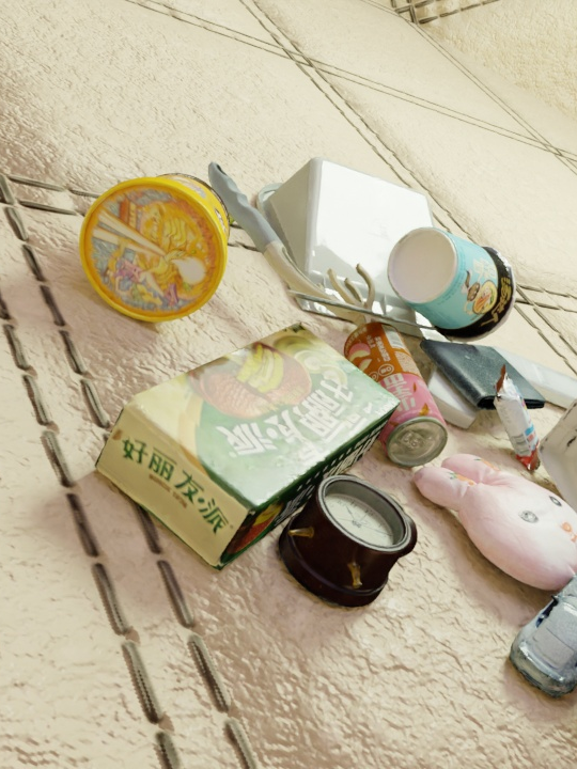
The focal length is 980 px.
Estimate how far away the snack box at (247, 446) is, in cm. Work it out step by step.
Edge pixels: (155, 517), (328, 344)
Actual size across the view ≈ 18.2 cm
Apparent size = √((328 - 155)² + (517 - 344)²) = 245 px
Depth = focal length · actual size / apparent size = 980 · 18.2 / 245 = 72.8 cm
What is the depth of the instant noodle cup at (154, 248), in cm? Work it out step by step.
Edge pixels: (79, 244), (228, 244)
Actual size across the view ≈ 12.8 cm
Apparent size = 228 - 79 = 149 px
Depth = focal length · actual size / apparent size = 980 · 12.8 / 149 = 84.2 cm
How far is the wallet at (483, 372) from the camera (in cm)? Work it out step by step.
Edge pixels: (421, 341), (543, 407)
Actual size across the view ≈ 14.2 cm
Apparent size = √((543 - 421)² + (407 - 341)²) = 139 px
Depth = focal length · actual size / apparent size = 980 · 14.2 / 139 = 100.1 cm
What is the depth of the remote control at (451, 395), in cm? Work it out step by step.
Edge pixels: (426, 379), (471, 425)
Actual size across the view ≈ 6.6 cm
Apparent size = √((471 - 426)² + (425 - 379)²) = 64 px
Depth = focal length · actual size / apparent size = 980 · 6.6 / 64 = 101.1 cm
